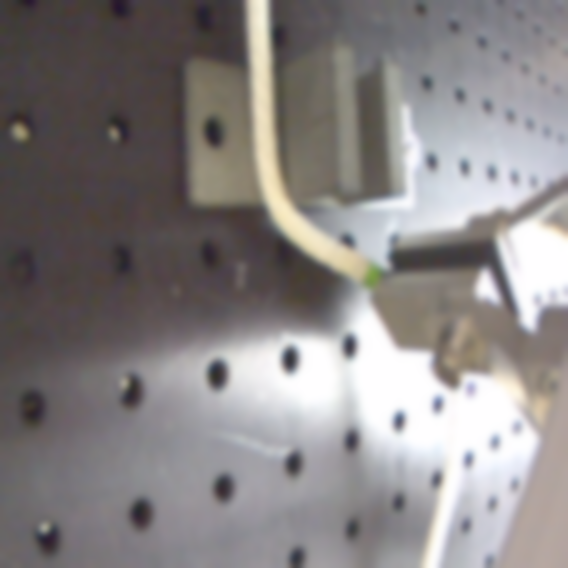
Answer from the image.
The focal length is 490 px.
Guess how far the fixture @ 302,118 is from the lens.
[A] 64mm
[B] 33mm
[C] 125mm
C
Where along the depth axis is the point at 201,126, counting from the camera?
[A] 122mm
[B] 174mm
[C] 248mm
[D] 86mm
A
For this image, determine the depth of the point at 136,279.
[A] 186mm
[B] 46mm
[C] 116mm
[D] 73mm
C
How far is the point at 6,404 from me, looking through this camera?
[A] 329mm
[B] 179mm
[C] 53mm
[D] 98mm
D
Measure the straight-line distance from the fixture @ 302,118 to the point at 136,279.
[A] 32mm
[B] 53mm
B
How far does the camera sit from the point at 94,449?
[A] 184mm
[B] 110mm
B
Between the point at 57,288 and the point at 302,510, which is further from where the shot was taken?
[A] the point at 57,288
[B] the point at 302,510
B
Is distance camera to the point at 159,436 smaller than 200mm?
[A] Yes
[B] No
A
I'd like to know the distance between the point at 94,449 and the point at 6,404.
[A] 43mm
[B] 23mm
B
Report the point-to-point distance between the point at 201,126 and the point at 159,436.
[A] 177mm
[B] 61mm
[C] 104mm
B
